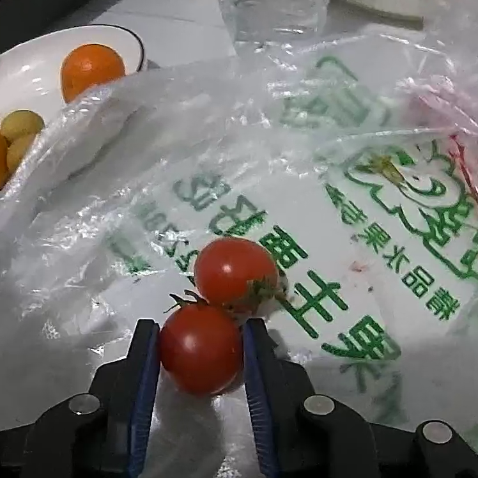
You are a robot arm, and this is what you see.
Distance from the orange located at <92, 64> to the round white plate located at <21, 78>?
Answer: 4.5 inches
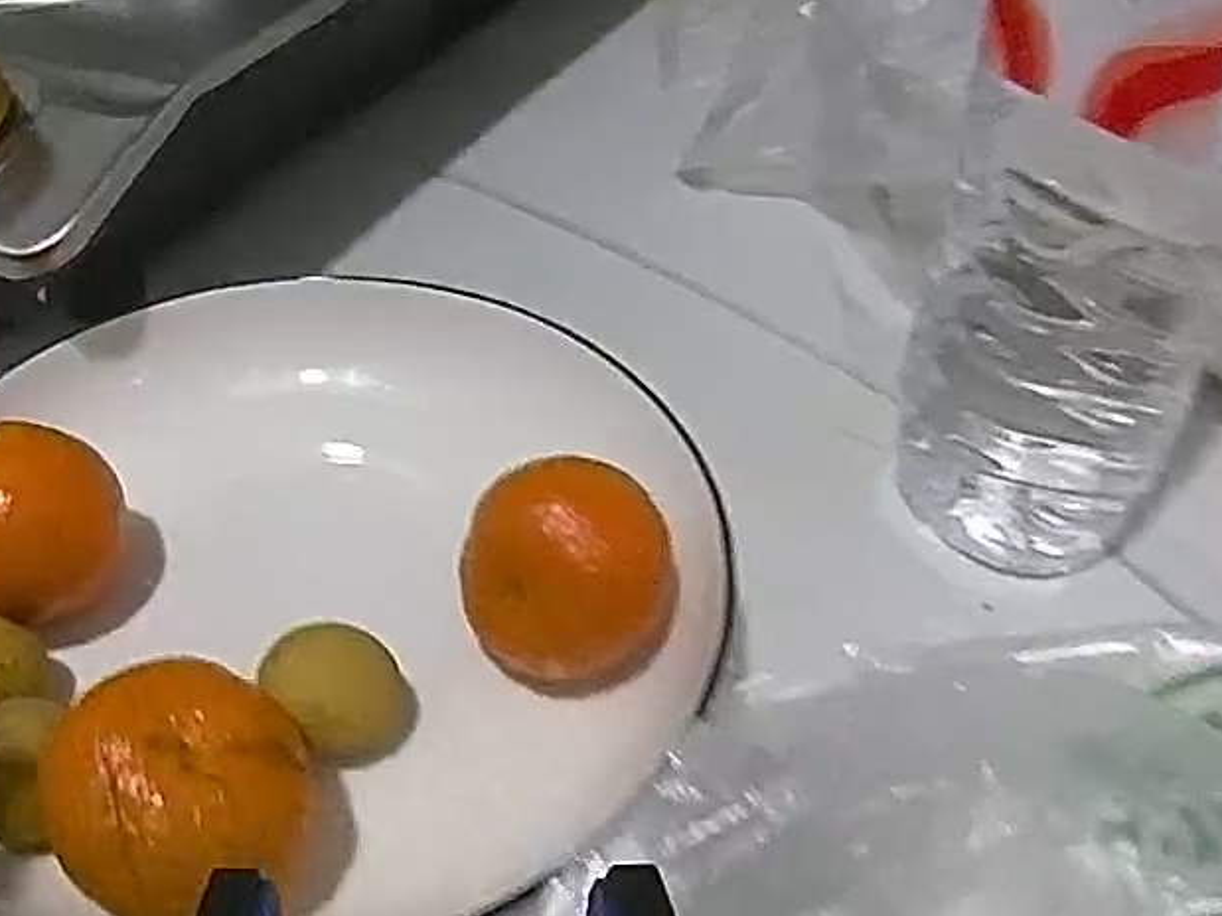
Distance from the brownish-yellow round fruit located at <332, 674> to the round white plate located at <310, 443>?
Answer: 3.5 inches
